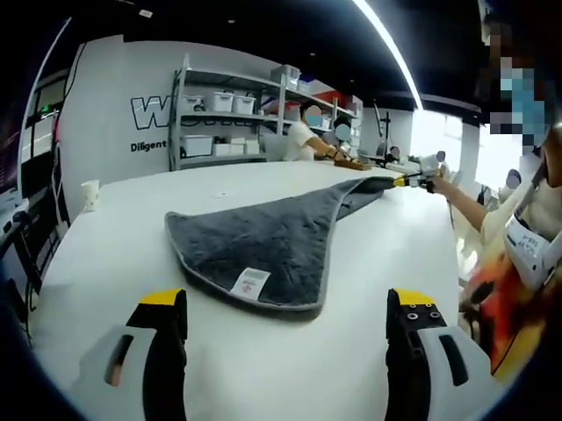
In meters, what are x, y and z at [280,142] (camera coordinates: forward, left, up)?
(1.850, 0.046, 0.703)

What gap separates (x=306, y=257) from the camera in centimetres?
25.2

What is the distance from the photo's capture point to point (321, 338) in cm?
13.9

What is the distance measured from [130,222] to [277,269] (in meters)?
0.352

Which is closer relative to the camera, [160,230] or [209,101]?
[160,230]

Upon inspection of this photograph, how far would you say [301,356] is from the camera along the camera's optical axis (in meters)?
0.121

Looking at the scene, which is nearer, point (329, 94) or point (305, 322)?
point (305, 322)

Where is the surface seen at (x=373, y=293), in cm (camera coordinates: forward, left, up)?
(19.4, -10.9, -10.3)

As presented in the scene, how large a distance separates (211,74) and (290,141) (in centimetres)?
139.7

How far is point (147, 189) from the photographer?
1.829 feet

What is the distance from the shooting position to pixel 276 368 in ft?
0.357

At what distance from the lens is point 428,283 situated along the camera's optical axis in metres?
0.196

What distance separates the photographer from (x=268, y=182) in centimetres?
69.3

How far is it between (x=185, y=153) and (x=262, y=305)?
2.363 metres

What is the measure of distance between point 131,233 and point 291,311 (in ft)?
1.069

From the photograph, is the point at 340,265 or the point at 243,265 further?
the point at 340,265

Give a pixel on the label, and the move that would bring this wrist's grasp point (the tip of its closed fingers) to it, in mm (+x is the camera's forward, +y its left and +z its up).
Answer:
[251,281], offset (71, 35, -30)

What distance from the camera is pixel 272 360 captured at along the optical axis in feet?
0.380

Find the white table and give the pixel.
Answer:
(114, 254)
